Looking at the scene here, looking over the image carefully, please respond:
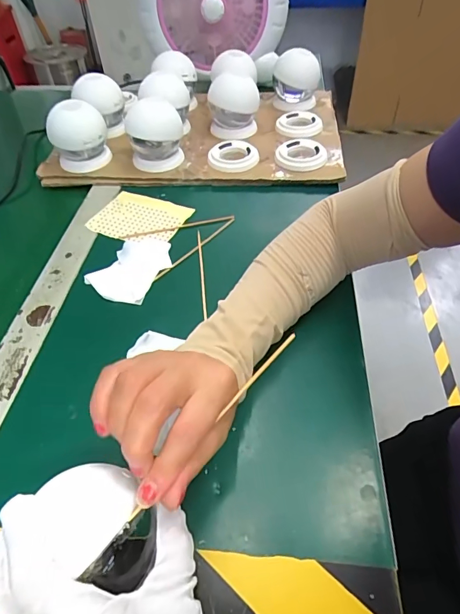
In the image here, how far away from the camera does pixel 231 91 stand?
662 mm

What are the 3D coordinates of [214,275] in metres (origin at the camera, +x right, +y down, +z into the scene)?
(-0.019, -0.040, 0.510)

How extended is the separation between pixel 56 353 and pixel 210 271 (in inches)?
7.99

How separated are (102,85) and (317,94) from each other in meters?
0.36

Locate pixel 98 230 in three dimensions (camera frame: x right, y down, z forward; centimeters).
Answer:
(-16.6, -9.6, 51.6)

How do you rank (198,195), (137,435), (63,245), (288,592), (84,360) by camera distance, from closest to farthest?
1. (137,435)
2. (288,592)
3. (84,360)
4. (63,245)
5. (198,195)

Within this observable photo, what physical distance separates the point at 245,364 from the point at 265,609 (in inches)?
6.00

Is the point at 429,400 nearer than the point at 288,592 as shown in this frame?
No

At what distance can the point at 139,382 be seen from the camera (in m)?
0.22

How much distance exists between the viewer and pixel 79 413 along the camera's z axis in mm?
339

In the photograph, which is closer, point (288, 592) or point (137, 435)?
point (137, 435)

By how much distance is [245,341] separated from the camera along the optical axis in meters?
0.32

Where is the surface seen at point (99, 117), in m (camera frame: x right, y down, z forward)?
(-0.184, -0.268, 0.581)

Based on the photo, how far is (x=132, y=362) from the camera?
24.3 cm

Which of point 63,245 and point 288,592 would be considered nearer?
point 288,592

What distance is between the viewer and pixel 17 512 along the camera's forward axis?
203 mm

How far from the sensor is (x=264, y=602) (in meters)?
0.25

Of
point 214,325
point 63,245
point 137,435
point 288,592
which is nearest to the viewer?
point 137,435

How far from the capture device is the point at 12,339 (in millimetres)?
396

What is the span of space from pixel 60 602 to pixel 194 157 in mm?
543

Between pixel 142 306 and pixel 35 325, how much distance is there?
0.10 metres

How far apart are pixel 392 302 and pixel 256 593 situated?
132.3 centimetres

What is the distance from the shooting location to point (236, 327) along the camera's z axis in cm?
32.2
